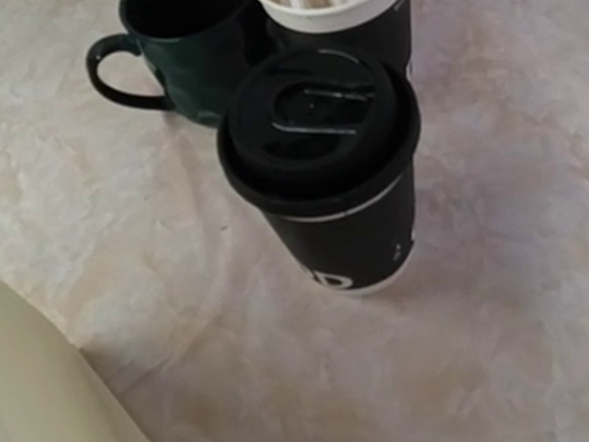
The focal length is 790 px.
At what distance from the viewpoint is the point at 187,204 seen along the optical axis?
0.47 m

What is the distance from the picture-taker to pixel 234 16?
42.4cm

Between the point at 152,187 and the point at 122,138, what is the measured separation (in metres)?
0.05

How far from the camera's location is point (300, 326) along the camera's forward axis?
16.16 inches

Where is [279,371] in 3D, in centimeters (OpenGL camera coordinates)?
(-0.8, -7.7, -40.0)

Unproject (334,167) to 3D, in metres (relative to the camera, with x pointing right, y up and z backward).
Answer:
(0.016, 0.021, -0.310)

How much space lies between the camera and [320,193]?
31.6 centimetres

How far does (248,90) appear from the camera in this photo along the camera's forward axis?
34.5 cm

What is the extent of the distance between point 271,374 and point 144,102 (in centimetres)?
19.7

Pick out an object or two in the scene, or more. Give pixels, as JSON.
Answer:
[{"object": "dark green mug", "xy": [181, 36]}]

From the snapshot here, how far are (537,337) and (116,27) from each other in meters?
0.38

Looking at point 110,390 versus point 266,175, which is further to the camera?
point 110,390

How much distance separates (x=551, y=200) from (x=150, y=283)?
0.23m

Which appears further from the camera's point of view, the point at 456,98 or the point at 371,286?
the point at 456,98

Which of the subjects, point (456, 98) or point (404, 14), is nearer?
point (404, 14)

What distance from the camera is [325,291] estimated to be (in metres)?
0.42

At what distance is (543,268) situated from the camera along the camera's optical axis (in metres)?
0.39

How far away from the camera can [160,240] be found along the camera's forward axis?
1.517ft
